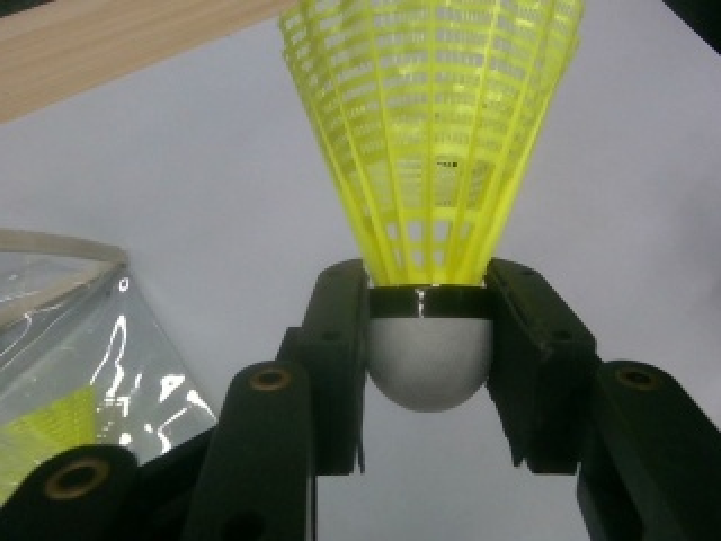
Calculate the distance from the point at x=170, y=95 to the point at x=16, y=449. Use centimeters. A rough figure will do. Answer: Roughly 23 cm in a straight line.
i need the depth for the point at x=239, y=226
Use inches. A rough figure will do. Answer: Looks like 12 in.
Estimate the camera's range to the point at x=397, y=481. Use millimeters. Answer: The point at x=397, y=481 sits about 278 mm away.
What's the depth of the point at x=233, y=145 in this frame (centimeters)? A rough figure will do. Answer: Maybe 33 cm.
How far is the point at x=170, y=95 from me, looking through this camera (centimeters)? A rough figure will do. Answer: I'd estimate 34 cm.
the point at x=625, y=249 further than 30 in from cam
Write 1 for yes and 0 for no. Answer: 0
